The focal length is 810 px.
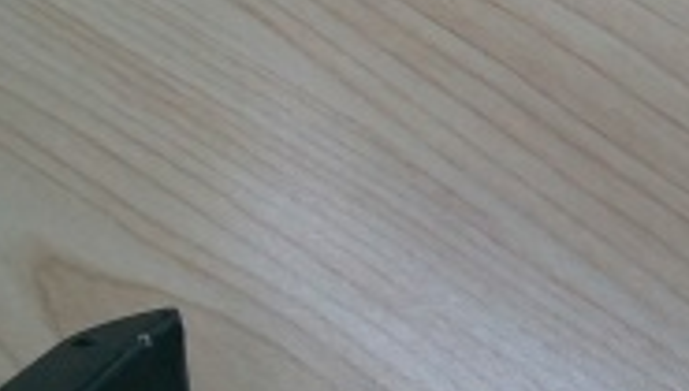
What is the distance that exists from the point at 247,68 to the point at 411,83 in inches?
1.13

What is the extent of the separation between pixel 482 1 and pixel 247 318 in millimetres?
72

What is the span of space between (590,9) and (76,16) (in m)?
0.093

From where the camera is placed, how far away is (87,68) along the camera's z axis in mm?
154

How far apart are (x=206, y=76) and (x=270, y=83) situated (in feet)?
0.037

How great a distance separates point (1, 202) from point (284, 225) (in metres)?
0.045

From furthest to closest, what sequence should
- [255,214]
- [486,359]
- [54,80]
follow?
[54,80]
[255,214]
[486,359]

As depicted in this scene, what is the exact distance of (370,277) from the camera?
12.0cm

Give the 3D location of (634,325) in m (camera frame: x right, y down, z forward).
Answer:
(0.041, 0.018, 0.109)

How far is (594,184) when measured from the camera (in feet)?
0.405

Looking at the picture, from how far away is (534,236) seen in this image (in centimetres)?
12.0

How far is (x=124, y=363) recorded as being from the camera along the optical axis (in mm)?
77

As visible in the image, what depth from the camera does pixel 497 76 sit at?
13.9 centimetres

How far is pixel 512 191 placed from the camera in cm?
12.5

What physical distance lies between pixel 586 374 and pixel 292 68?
0.074 meters

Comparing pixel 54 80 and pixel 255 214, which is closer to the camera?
pixel 255 214

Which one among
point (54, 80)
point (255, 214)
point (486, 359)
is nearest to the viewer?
point (486, 359)

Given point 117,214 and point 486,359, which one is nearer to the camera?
point 486,359

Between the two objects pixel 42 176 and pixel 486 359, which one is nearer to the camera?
pixel 486 359

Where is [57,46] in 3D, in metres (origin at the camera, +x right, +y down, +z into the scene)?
(-0.049, -0.025, 0.158)

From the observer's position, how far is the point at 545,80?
137mm

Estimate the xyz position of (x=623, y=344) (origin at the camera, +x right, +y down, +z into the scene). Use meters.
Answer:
(0.039, 0.021, 0.107)

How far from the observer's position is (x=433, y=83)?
0.140 meters
